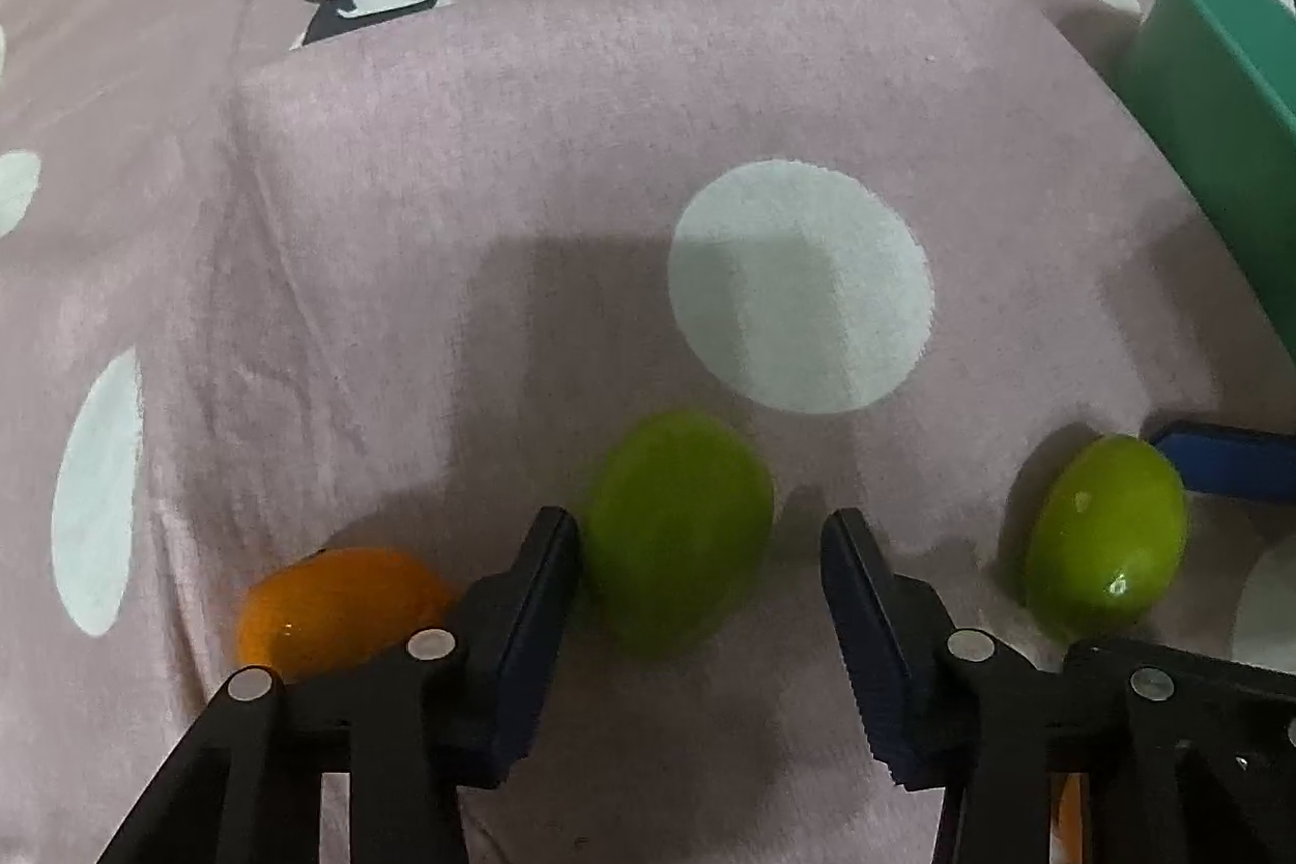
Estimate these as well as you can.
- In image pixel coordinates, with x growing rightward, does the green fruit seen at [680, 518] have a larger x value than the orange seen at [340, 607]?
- Yes.
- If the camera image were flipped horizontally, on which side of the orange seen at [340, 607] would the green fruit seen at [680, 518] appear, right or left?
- Left.
